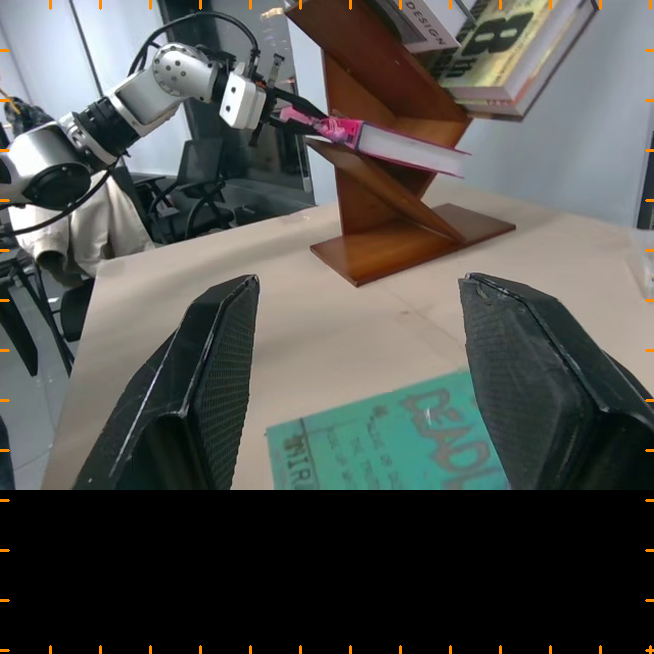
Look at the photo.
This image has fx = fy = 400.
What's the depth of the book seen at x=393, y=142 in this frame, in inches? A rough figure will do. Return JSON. {"value_in": 17}
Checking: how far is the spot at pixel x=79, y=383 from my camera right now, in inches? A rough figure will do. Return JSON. {"value_in": 17}
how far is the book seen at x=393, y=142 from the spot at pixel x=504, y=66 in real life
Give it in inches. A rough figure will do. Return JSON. {"value_in": 6}
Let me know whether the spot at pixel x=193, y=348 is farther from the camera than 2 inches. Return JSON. {"value": true}
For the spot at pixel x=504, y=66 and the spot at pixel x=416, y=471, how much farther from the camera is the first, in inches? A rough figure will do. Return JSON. {"value_in": 7}
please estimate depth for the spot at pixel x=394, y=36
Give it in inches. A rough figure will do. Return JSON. {"value_in": 17}
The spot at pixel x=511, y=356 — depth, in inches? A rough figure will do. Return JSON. {"value_in": 3}
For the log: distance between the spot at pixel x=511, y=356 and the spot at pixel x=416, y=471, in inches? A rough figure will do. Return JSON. {"value_in": 9}
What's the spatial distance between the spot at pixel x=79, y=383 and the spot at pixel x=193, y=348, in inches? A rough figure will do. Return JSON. {"value_in": 18}
